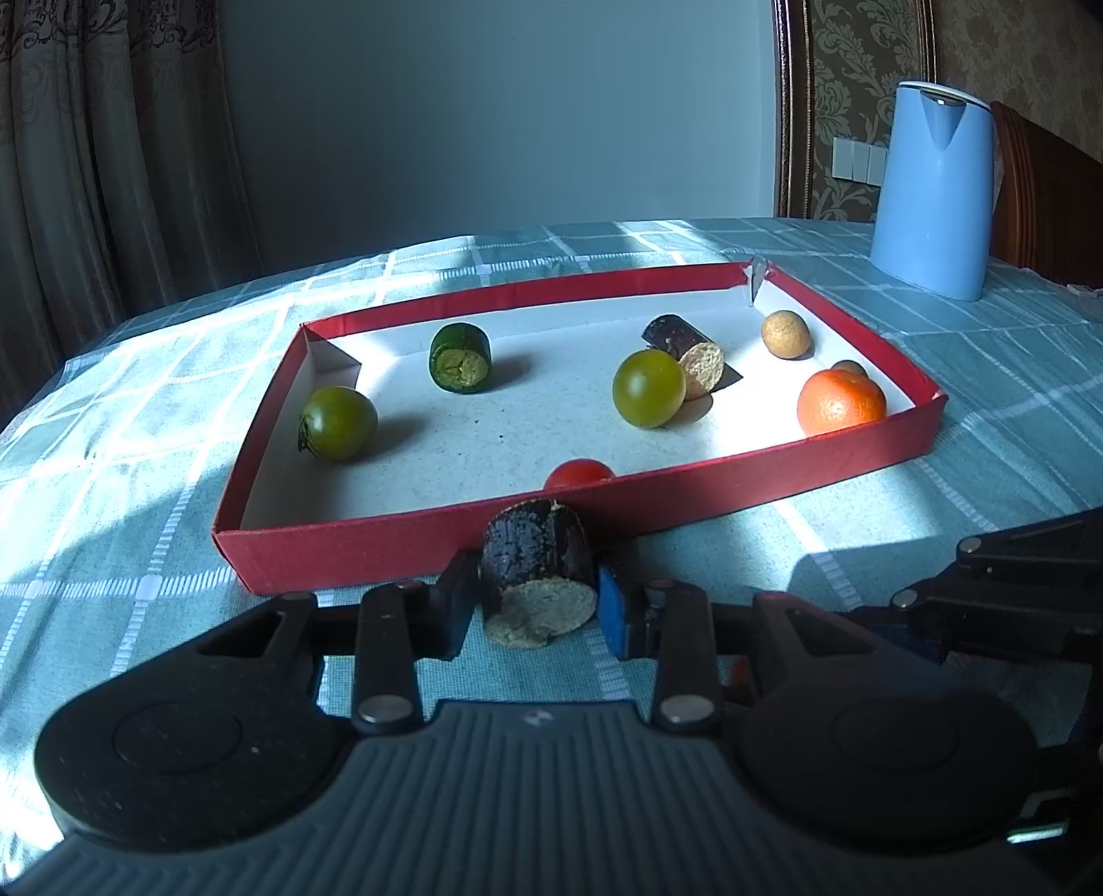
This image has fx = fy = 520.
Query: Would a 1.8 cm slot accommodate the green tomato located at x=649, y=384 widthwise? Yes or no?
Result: No
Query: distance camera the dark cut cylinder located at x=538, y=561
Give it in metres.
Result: From the lens, the dark cut cylinder located at x=538, y=561 is about 0.134 m away.
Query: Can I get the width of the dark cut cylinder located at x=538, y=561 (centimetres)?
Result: In reality, the dark cut cylinder located at x=538, y=561 is 3.1 cm wide.
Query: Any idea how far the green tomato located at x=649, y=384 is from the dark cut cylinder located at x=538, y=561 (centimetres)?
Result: The 3D distance between the green tomato located at x=649, y=384 and the dark cut cylinder located at x=538, y=561 comes to 11.3 cm.
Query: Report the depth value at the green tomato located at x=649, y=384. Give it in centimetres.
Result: In this image, the depth of the green tomato located at x=649, y=384 is roughly 22.0 cm.
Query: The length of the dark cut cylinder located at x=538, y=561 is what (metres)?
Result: From one end to the other, the dark cut cylinder located at x=538, y=561 is roughly 0.044 m.
